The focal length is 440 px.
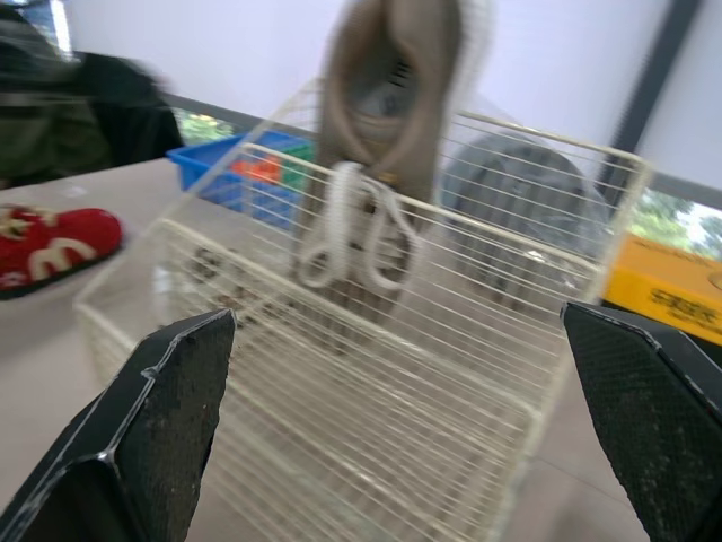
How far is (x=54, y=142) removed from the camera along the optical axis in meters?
0.81

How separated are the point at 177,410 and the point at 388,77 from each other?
0.22m

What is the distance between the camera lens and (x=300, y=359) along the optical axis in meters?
0.37

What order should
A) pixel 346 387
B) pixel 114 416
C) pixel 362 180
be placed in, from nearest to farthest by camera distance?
pixel 114 416, pixel 362 180, pixel 346 387

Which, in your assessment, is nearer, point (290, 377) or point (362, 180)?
point (362, 180)

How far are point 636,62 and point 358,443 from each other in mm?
726

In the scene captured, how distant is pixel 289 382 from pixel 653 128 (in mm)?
682

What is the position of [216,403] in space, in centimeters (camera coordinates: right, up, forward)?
(-2.8, -2.5, 8.8)

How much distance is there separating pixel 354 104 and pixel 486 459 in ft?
0.80

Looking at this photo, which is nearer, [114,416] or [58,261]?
[114,416]

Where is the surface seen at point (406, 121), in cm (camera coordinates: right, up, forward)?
(2.6, 8.4, 23.9)

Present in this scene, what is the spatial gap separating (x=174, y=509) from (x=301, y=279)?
0.22 meters

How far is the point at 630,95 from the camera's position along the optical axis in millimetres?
696

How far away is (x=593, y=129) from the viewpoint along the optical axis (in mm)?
738

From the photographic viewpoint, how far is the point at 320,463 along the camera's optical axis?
29.0cm

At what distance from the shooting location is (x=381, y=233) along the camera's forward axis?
25.4 centimetres

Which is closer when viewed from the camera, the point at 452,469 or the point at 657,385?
the point at 657,385

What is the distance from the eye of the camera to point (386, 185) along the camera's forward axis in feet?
0.81

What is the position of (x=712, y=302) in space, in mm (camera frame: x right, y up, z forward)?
(320, -23, 393)

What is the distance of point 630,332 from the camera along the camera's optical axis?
3.00 inches

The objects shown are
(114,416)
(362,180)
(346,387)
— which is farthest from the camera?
(346,387)

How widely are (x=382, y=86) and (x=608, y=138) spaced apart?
0.65 m

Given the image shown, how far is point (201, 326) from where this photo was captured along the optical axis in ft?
0.28
